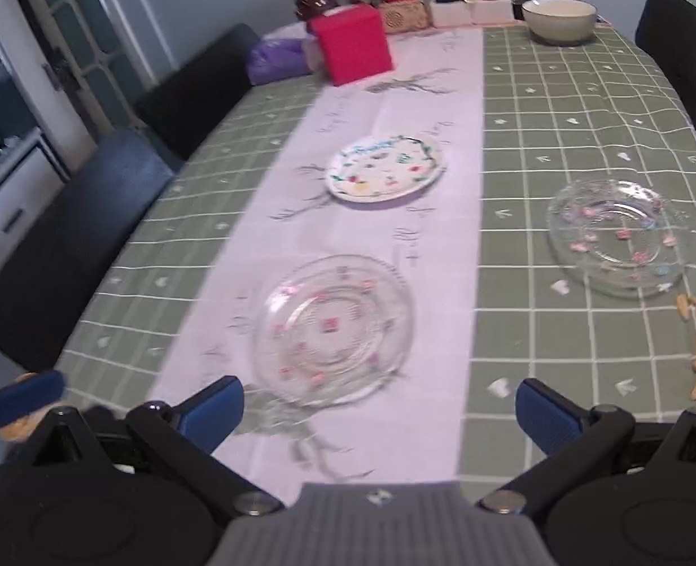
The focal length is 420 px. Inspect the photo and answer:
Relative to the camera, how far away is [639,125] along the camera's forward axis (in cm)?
42.1

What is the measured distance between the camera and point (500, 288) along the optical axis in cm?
34.0

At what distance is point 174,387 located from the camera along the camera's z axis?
14.69 inches

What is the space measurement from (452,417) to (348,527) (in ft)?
0.825

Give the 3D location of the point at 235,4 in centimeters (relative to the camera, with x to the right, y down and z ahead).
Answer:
(-32.2, -75.3, 94.5)

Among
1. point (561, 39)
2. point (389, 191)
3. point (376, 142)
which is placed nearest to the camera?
point (389, 191)

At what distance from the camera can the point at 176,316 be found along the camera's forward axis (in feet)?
1.430

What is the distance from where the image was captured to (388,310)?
36.0 cm

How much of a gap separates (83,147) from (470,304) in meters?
2.021

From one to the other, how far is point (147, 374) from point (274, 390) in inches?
6.15

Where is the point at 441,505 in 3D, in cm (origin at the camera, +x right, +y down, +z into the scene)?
(1.3, 3.2, 5.5)

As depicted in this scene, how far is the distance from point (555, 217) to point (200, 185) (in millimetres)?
495

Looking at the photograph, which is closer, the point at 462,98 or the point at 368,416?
the point at 368,416

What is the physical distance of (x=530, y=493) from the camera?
58mm

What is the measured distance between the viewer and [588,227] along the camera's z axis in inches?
13.74

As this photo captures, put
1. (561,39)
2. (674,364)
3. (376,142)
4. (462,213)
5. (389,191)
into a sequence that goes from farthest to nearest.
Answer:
(561,39)
(376,142)
(389,191)
(462,213)
(674,364)

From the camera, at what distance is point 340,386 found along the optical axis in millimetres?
327

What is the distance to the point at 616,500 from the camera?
0.049 meters

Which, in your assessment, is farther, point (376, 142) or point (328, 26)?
point (328, 26)

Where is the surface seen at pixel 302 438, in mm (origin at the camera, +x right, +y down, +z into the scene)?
(-36, 117, 306)

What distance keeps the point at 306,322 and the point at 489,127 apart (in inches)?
13.41

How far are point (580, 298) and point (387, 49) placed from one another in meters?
0.567

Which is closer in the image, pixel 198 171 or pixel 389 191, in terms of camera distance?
pixel 389 191
